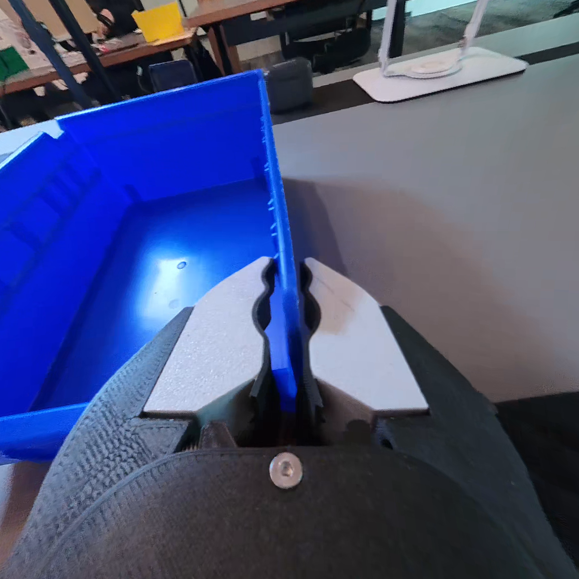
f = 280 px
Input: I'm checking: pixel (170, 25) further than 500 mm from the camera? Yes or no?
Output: yes
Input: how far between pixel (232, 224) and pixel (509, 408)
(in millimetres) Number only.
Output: 254
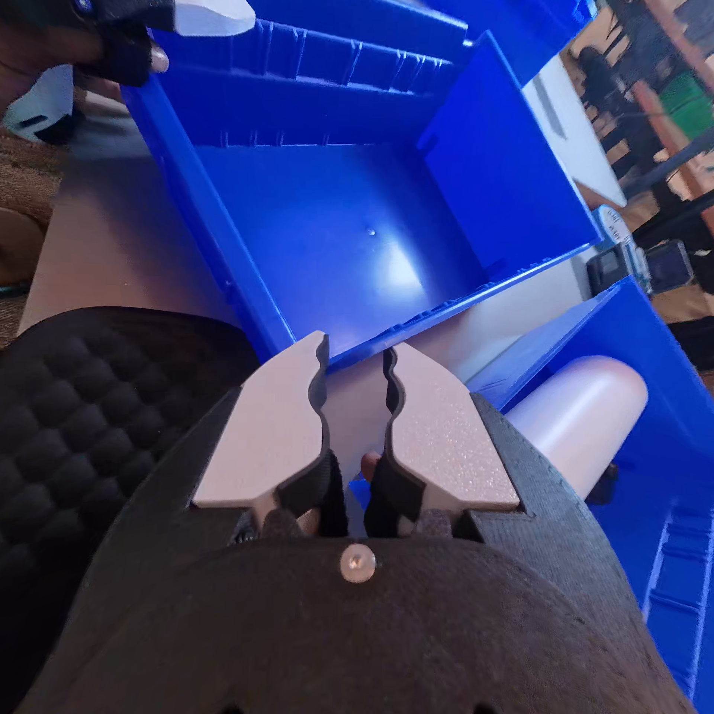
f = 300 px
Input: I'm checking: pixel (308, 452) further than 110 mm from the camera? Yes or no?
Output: no
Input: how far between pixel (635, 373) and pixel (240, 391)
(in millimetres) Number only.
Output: 299
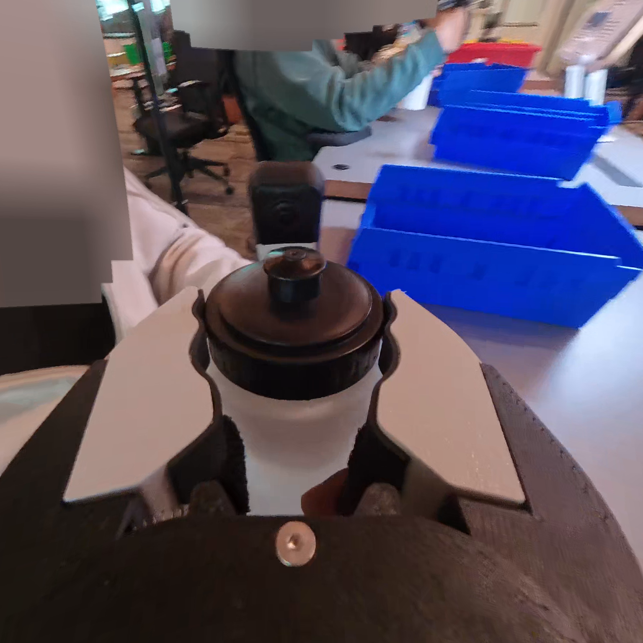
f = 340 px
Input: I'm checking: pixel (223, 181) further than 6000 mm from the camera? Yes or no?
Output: no
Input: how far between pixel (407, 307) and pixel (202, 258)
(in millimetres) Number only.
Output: 303
